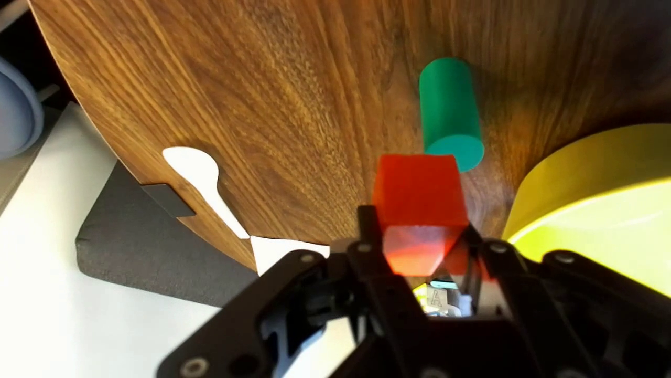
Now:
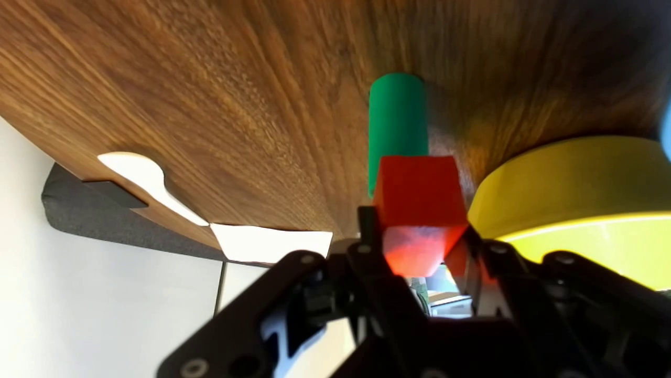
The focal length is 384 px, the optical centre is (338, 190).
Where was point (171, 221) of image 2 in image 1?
[214, 234]
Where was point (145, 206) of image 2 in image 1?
[193, 214]
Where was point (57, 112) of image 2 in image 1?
[136, 106]
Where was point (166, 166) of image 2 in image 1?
[221, 165]
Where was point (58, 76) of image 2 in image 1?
[145, 67]
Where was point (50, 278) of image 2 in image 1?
[73, 324]
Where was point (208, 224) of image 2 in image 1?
[249, 238]
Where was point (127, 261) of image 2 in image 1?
[149, 309]
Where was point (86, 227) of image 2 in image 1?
[114, 272]
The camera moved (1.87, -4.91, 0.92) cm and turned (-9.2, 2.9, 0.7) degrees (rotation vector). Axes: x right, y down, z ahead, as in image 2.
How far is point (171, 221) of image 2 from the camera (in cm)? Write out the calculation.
Match in image 1: (214, 234)
Lens distortion: small
With the camera's turn undone = (214, 234) rotated by (9.2, -2.9, -0.7) degrees = (193, 174)
Parallax in y = 174 - 221 = -47 px
Pixels from centre = 174 - 190 = -16 px
Depth = (focal length * move down - pixels from centre * move ahead) / parallax = (384 * (-4.91) - (-16) * 0.92) / (-47) = (-1885.44 - (-14.72)) / (-47) = -1870.72 / (-47) = 39.8 cm
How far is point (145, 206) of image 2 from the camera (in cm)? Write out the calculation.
Match in image 1: (193, 214)
Lens distortion: small
With the camera's turn undone = (193, 214) rotated by (9.2, -2.9, -0.7) degrees = (170, 154)
Parallax in y = 154 - 206 = -52 px
Pixels from centre = 154 - 190 = -36 px
Depth = (focal length * move down - pixels from centre * move ahead) / parallax = (384 * (-4.91) - (-36) * 0.92) / (-52) = (-1885.44 - (-33.12)) / (-52) = -1852.32 / (-52) = 35.6 cm
